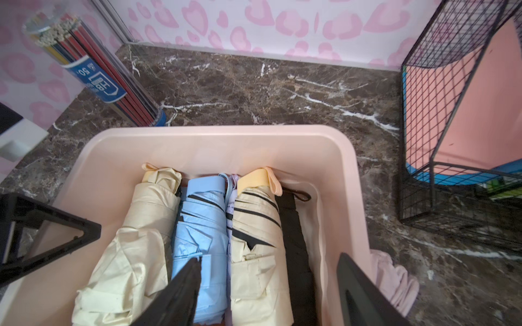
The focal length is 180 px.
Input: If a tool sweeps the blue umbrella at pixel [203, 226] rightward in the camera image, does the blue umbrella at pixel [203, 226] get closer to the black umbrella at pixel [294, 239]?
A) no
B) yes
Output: B
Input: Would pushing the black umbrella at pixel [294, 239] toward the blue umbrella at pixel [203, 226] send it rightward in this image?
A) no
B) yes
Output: A
